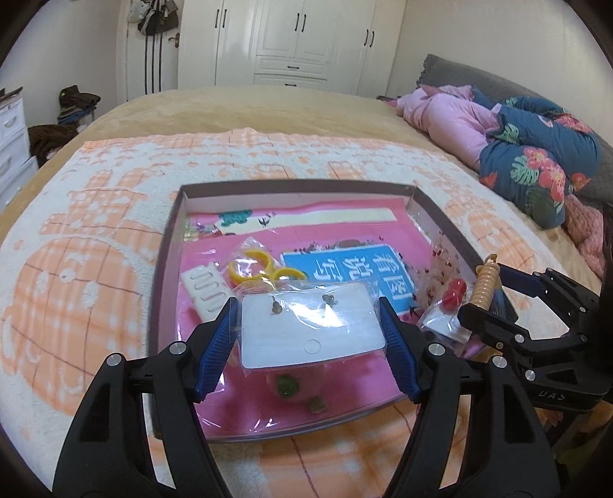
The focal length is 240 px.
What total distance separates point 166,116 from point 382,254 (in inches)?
28.16

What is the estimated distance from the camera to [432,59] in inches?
54.36

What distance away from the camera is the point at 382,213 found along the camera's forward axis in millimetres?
295

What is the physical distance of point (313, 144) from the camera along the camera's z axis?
42.7 cm

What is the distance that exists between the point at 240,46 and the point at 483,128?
2.246m

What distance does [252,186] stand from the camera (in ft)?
0.796

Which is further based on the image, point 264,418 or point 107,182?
point 107,182

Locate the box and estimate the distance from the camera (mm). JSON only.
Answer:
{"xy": [165, 268], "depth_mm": 155}

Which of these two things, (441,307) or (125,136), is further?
(125,136)

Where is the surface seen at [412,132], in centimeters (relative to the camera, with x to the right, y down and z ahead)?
(43.6, -45.7, 82.3)

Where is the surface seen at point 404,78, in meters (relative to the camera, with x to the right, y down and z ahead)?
(1.097, -1.838, 1.985)

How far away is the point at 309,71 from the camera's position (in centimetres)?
201.0

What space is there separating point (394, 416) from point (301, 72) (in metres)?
2.681

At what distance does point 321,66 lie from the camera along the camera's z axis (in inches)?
78.30

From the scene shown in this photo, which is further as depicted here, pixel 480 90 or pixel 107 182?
pixel 480 90

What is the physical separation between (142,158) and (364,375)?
0.448 meters

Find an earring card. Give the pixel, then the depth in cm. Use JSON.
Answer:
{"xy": [310, 330], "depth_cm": 10.1}

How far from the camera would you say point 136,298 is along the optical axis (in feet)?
0.506

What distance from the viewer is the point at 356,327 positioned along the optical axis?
10.2 cm
